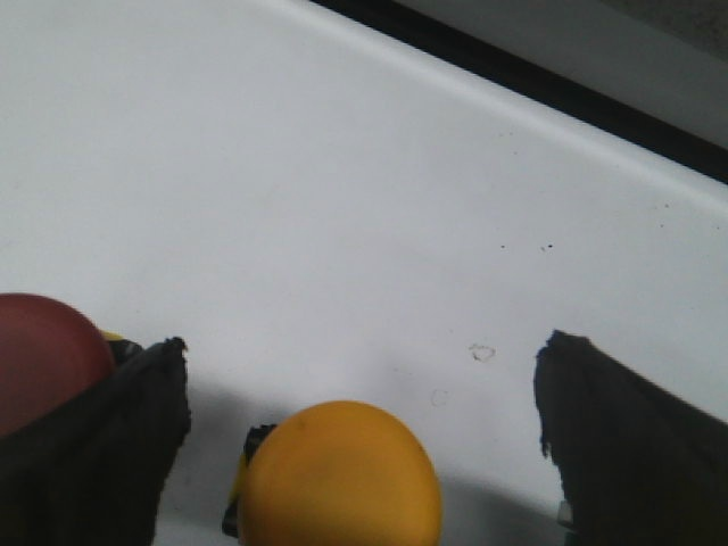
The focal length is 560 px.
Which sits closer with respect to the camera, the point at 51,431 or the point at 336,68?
the point at 51,431

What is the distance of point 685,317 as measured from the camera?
0.224 meters

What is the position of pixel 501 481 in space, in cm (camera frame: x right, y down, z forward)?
(4.5, 7.8, 18.7)

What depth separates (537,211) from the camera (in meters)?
0.227

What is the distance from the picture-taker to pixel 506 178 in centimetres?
23.0

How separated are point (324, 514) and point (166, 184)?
5.34 inches

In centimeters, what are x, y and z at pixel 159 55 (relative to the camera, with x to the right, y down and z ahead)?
(-7.9, -7.5, 21.8)

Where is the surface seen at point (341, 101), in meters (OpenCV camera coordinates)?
(-0.009, -0.059, 0.227)

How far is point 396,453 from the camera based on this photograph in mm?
110

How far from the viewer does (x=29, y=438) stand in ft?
0.235

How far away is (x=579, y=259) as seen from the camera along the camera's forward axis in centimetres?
22.3

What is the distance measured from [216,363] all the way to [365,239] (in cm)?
6.8

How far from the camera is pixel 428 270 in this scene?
0.683 feet

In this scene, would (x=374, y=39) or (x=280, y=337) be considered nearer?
(x=280, y=337)

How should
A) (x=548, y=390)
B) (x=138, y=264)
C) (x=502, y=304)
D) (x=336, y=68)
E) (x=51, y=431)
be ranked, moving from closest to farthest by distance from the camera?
1. (x=51, y=431)
2. (x=548, y=390)
3. (x=138, y=264)
4. (x=502, y=304)
5. (x=336, y=68)

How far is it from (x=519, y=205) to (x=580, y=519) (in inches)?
5.81

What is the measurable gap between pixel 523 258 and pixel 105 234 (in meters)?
0.153

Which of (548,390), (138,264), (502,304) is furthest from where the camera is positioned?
(502,304)

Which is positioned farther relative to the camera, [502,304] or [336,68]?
[336,68]

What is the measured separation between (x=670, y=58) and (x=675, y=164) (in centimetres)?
5.6

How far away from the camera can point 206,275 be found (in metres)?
0.191

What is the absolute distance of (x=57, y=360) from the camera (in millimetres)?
104

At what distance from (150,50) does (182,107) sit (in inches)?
1.10
